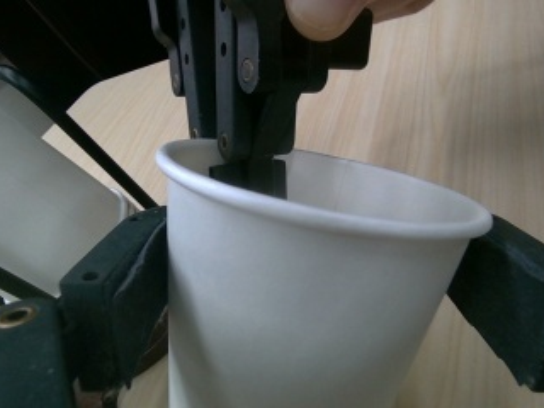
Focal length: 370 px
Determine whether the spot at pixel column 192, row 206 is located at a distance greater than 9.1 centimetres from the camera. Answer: no
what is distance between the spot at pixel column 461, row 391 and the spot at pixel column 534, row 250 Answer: 8.3 centimetres
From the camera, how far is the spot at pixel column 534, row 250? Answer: 7.0 centimetres
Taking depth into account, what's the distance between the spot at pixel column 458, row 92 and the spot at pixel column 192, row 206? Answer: 22.1 centimetres
